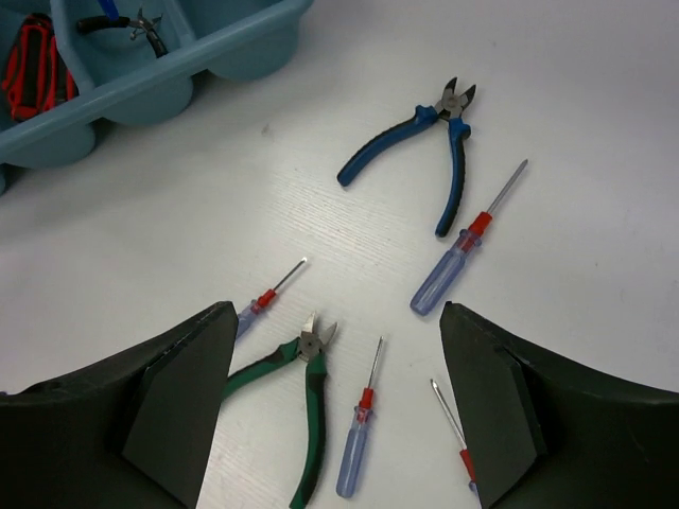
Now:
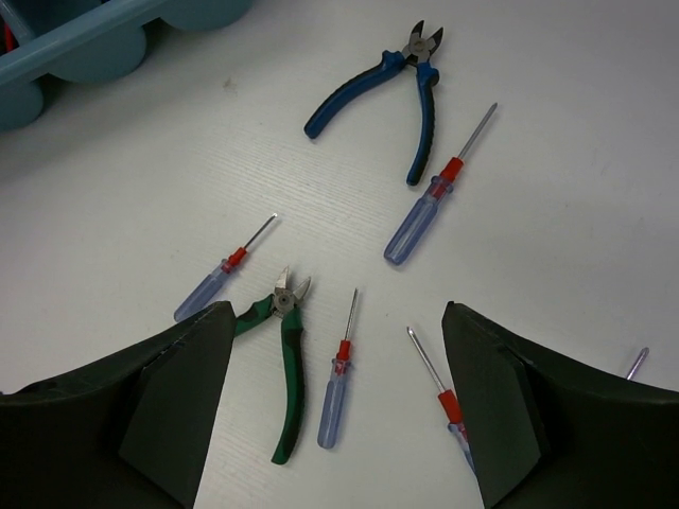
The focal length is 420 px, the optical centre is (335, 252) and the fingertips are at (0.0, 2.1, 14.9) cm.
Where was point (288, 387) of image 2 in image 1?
[310, 432]
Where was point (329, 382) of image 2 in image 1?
[350, 429]
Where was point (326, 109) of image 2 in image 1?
[359, 159]
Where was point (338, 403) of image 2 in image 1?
[359, 452]
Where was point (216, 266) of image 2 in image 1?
[246, 306]
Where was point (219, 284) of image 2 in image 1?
[247, 324]
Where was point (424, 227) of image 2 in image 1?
[451, 279]
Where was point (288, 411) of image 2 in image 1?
[308, 457]
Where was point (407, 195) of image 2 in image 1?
[436, 246]
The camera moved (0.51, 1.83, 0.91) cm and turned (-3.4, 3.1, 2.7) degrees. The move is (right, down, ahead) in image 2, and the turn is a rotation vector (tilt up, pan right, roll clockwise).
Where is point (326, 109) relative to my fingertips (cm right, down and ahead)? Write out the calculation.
Match in image 1: (359, 159)
Lens distortion: small
With the camera's turn undone = (359, 159) rotated by (3.4, -3.1, -2.7) degrees = (331, 132)
Parallax in y = 132 - 109 = 23 px
Pixels from centre = 132 - 252 = -120 px
Depth = (focal length * move down - pixels from centre * move ahead) / parallax = (420 * 1.83 - (-120) * 0.91) / 23 = (768.6 - (-109.2)) / 23 = 877.8 / 23 = 38.2 cm
Right of the camera = (x - centre x) * depth / focal length = (326 - 335) * 38.2 / 420 = -0.8 cm
Down from the camera = (y - centre y) * depth / focal length = (109 - 252) * 38.2 / 420 = -13.0 cm
From the fingertips = (right, down, depth) - fingertips = (-0.8, -13.0, 38.2) - (0.0, 2.1, 14.9) = (-0.8, -15.1, 23.3) cm
If I closed now, would that point be between the fingertips? no
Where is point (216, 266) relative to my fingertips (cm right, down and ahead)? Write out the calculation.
Match in image 1: (246, 306)
Lens distortion: small
With the camera's turn undone = (246, 306) rotated by (3.4, -3.1, -2.7) degrees = (225, 286)
Parallax in y = 286 - 266 = 20 px
Pixels from centre = 286 - 252 = 34 px
Depth = (focal length * move down - pixels from centre * move ahead) / parallax = (420 * 1.83 - 34 * 0.91) / 20 = (768.6 - 30.94) / 20 = 737.66 / 20 = 36.9 cm
Right of the camera = (x - centre x) * depth / focal length = (216 - 335) * 36.9 / 420 = -10.5 cm
Down from the camera = (y - centre y) * depth / focal length = (266 - 252) * 36.9 / 420 = 1.2 cm
From the fingertips = (right, down, depth) - fingertips = (-10.5, 1.2, 36.9) - (0.0, 2.1, 14.9) = (-10.5, -0.9, 22.0) cm
If I closed now, would that point be between the fingertips? no
